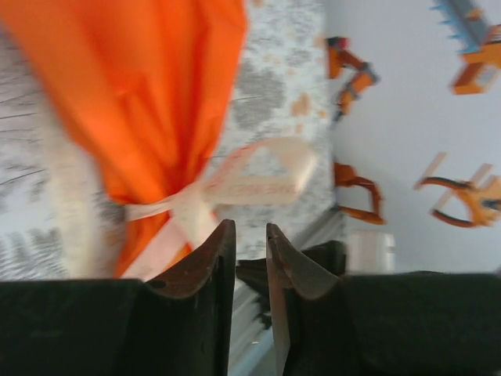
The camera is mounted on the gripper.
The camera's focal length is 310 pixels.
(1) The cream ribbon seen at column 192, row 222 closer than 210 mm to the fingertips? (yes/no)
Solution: yes
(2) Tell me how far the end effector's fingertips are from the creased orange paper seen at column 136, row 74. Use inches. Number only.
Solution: 7.2
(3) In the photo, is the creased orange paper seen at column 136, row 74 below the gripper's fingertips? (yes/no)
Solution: no
